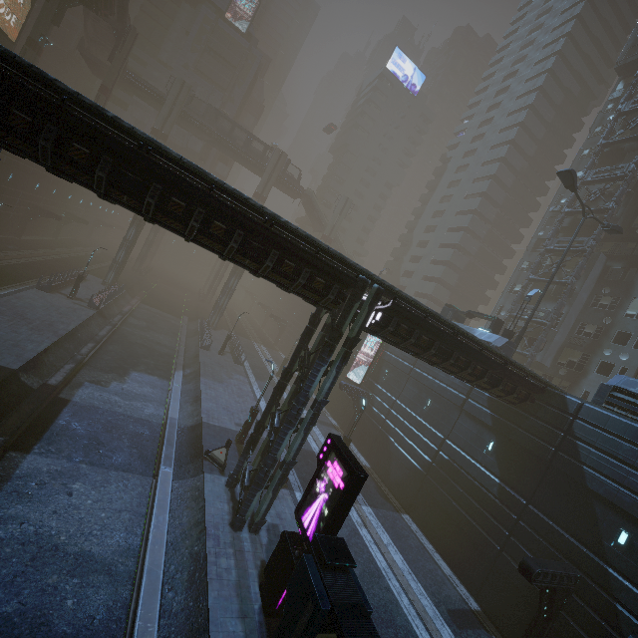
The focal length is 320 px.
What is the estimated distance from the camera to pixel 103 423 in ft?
58.0

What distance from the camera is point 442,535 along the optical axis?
65.0ft

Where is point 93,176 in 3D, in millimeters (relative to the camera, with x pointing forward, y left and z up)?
(9344, 6614, 4161)

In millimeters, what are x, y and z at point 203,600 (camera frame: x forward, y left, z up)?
(10523, 3798, -9290)

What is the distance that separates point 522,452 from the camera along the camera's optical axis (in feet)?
59.0

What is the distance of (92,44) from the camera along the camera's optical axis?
4225 centimetres

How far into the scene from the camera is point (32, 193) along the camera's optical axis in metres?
41.9

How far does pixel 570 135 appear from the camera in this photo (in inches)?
2096

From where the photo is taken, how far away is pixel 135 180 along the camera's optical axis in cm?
930

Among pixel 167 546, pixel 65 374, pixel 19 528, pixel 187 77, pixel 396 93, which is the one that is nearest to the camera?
pixel 19 528

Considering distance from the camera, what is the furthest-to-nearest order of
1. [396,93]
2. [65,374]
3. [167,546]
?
[396,93]
[65,374]
[167,546]

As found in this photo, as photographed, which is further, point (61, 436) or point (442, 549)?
point (442, 549)

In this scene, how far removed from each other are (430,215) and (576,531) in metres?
53.9

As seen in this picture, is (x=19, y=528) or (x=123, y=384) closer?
(x=19, y=528)

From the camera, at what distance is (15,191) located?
123 feet

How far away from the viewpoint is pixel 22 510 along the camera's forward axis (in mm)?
11328

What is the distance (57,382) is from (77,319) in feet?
34.7

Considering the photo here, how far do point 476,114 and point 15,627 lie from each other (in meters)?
79.5

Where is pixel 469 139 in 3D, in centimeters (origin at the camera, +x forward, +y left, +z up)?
(5894, -2772, 3324)

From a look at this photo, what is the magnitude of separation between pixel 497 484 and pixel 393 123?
79.1 meters

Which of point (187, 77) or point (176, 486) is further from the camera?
point (187, 77)

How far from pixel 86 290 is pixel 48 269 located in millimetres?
5150

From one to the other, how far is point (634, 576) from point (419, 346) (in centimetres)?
1231
